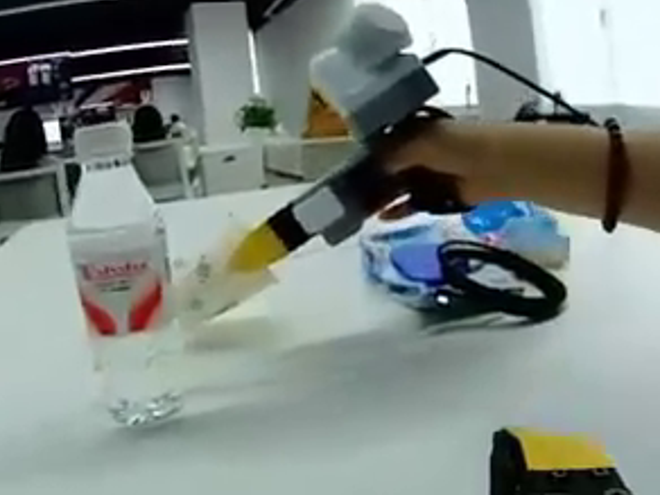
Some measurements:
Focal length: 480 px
### Which one's further back, point [100, 306] or point [53, 288]?
point [53, 288]

### Point [299, 41] is less than 880 centimetres from camera, true?
yes

### Please tell me the depth of point [500, 333] as seen from the camera. [centimeters]
36.4 centimetres

### From the camera, how far is point [371, 491]? [centimeters]
21.2 centimetres

### please estimate depth for point [310, 16]
[centimeters]
542.3 centimetres

### Point [279, 19]: less than 1000 centimetres from camera?
yes

